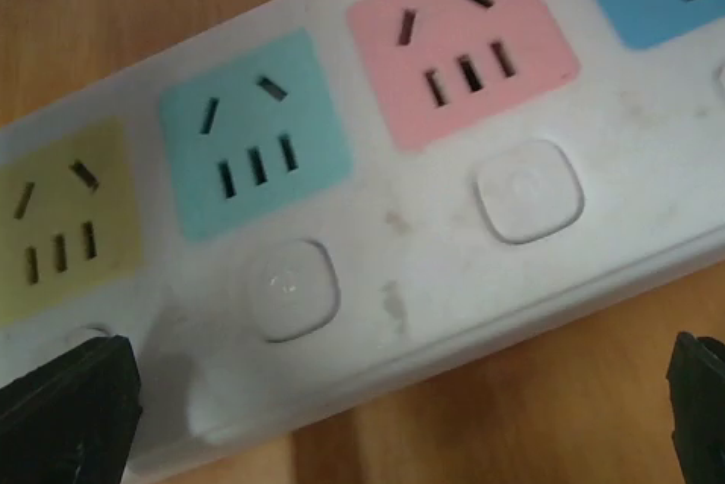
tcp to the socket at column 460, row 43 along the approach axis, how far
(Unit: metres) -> 0.035
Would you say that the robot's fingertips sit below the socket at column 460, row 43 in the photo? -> yes
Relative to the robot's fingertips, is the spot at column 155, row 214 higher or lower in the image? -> higher
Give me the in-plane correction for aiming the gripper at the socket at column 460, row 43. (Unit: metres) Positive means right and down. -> [+0.010, -0.044]
